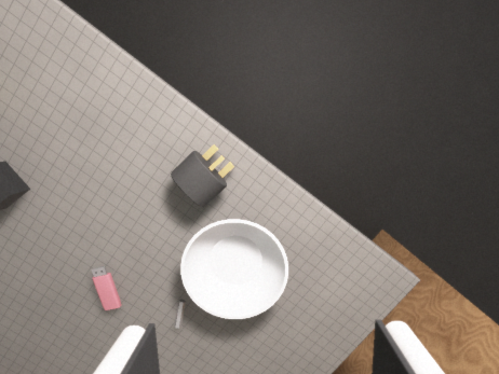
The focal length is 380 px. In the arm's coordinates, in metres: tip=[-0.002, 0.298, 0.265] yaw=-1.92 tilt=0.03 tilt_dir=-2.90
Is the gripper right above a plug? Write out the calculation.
Plug: pixel (106, 288)
Spot straight below the gripper: (256, 187)
Offset right in the picture ~ -0.162 m
Offset up in the picture ~ -0.102 m
Picture right, in the arm's axes = (cos(yaw), sin(yaw)) = (cos(-1.92), sin(-1.92)) = (-0.342, -0.940)
Picture up, in the arm's axes = (-sin(yaw), cos(yaw)) = (0.940, -0.342)
Move = offset right * picture right + offset up * picture up = -0.162 * (-0.342, -0.940) + (-0.102) * (0.940, -0.342) = (-0.040, 0.187) m
Target = tip + move = (-0.002, 0.298) + (-0.040, 0.187) = (-0.042, 0.485) m
Length of the move = sqrt((-0.040)**2 + 0.187**2) = 0.191 m
Lined up (within 0.02 m)? 0.191 >= 0.02, so no
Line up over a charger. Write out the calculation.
Charger: pixel (201, 177)
Spot straight below the gripper: (256, 187)
Offset right in the picture ~ -0.049 m
Offset up in the picture ~ 0.016 m
Picture right, in the arm's axes = (cos(yaw), sin(yaw)) = (cos(-1.92), sin(-1.92)) = (-0.342, -0.940)
Picture up, in the arm's axes = (-sin(yaw), cos(yaw)) = (0.940, -0.342)
Move = offset right * picture right + offset up * picture up = -0.049 * (-0.342, -0.940) + 0.016 * (0.940, -0.342) = (0.032, 0.041) m
Target = tip + move = (-0.002, 0.298) + (0.032, 0.041) = (0.030, 0.339) m
Length of the move = sqrt(0.032**2 + 0.041**2) = 0.052 m
Lined up before the move (within 0.02 m)? 0.052 >= 0.02, so no
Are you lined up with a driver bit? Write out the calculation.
Driver bit: pixel (179, 314)
Spot straight below the gripper: (256, 187)
Offset right in the picture ~ -0.088 m
Offset up in the picture ~ -0.136 m
Picture right, in the arm's axes = (cos(yaw), sin(yaw)) = (cos(-1.92), sin(-1.92)) = (-0.342, -0.940)
Picture up, in the arm's axes = (-sin(yaw), cos(yaw)) = (0.940, -0.342)
Move = offset right * picture right + offset up * picture up = -0.088 * (-0.342, -0.940) + (-0.136) * (0.940, -0.342) = (-0.098, 0.129) m
Target = tip + move = (-0.002, 0.298) + (-0.098, 0.129) = (-0.100, 0.427) m
Length of the move = sqrt((-0.098)**2 + 0.129**2) = 0.162 m
Lined up (within 0.02 m)? 0.162 >= 0.02, so no
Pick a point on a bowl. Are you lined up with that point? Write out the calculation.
Bowl: pixel (234, 268)
Spot straight below the gripper: (256, 187)
Offset right in the picture ~ -0.025 m
Offset up in the picture ~ -0.086 m
Picture right, in the arm's axes = (cos(yaw), sin(yaw)) = (cos(-1.92), sin(-1.92)) = (-0.342, -0.940)
Picture up, in the arm's axes = (-sin(yaw), cos(yaw)) = (0.940, -0.342)
Move = offset right * picture right + offset up * picture up = -0.025 * (-0.342, -0.940) + (-0.086) * (0.940, -0.342) = (-0.072, 0.053) m
Target = tip + move = (-0.002, 0.298) + (-0.072, 0.053) = (-0.074, 0.351) m
Length of the move = sqrt((-0.072)**2 + 0.053**2) = 0.089 m
Lined up (within 0.02 m)? 0.089 >= 0.02, so no
